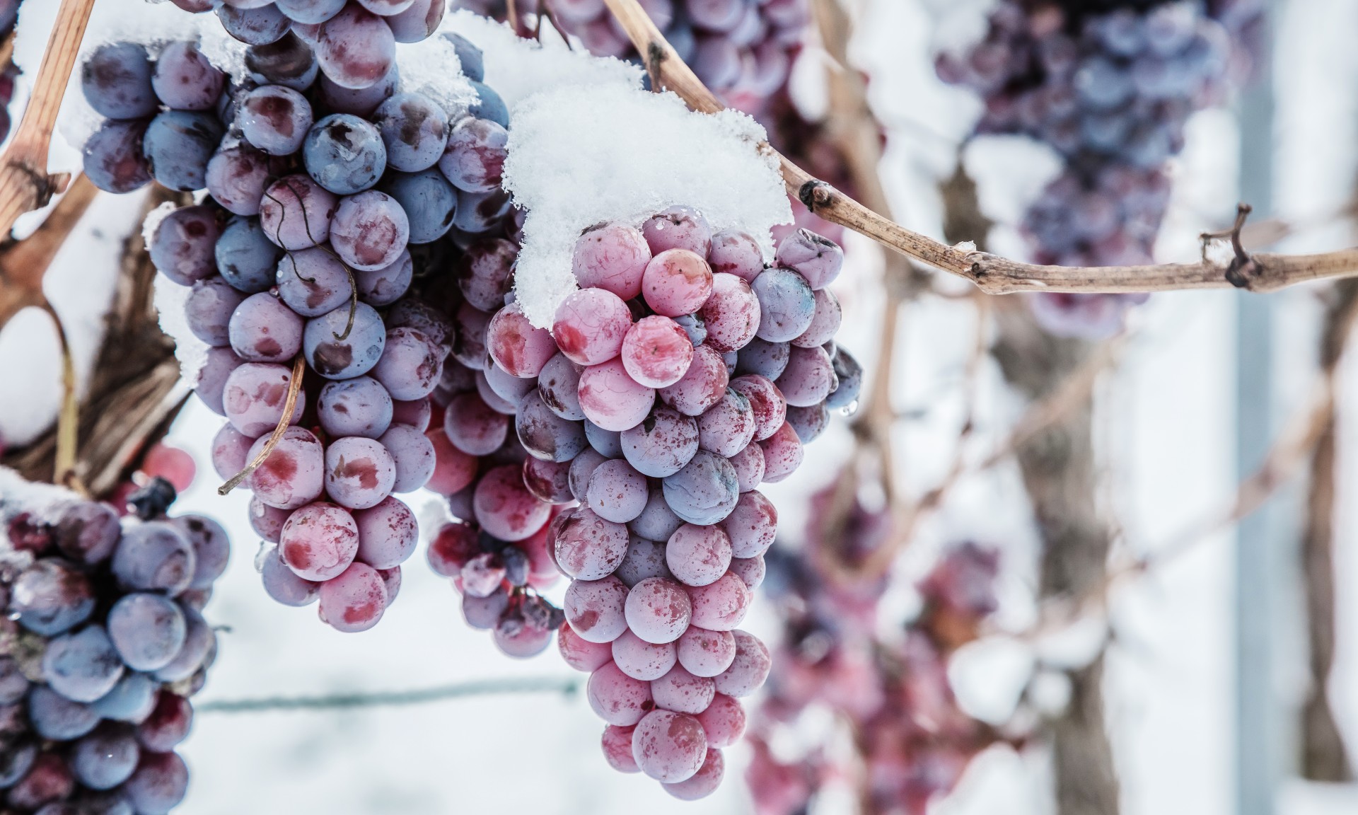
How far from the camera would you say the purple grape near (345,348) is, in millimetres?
221 mm.
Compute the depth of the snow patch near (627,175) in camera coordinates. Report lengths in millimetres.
226 mm.
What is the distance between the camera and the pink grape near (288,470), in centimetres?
21.5 cm.
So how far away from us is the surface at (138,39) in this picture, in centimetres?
22.7 cm.
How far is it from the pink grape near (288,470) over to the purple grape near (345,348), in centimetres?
2.6 cm.
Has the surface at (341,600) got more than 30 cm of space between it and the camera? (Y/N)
N.
